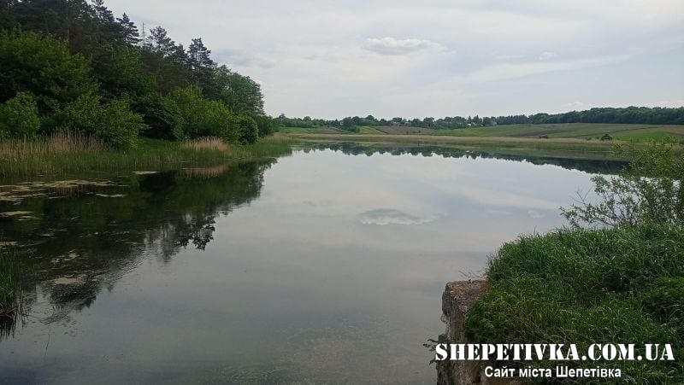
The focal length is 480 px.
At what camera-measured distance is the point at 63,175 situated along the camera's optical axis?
19609 mm

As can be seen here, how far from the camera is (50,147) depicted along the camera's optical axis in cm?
2077

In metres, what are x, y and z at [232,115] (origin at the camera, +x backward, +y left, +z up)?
(-42.22, 9.60, 6.77)

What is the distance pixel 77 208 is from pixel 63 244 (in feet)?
13.3

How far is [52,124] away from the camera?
23812 mm

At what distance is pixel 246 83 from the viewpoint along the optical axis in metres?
72.2

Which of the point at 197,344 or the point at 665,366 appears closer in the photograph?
the point at 665,366

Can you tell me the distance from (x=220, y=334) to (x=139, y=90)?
112 ft

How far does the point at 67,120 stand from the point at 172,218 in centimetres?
1502

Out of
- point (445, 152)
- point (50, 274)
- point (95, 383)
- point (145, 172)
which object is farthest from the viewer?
point (445, 152)

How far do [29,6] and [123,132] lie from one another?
17421mm

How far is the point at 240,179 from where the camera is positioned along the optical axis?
74.0 feet

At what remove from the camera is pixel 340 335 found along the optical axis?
622 centimetres

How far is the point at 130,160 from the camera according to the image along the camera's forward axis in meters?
24.5

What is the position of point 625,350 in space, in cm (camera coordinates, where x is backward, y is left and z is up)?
(-343, -203, -113)

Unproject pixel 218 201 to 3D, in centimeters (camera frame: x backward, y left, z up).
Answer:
(-1630, 420, -29)

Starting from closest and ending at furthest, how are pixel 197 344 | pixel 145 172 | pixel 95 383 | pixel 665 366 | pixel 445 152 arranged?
pixel 665 366
pixel 95 383
pixel 197 344
pixel 145 172
pixel 445 152

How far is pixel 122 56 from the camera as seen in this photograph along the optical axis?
3556 cm

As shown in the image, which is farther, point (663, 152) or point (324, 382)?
point (663, 152)

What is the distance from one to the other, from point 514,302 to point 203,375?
330 cm

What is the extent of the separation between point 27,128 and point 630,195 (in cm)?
2279

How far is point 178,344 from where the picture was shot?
5797 mm

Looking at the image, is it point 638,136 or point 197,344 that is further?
point 638,136
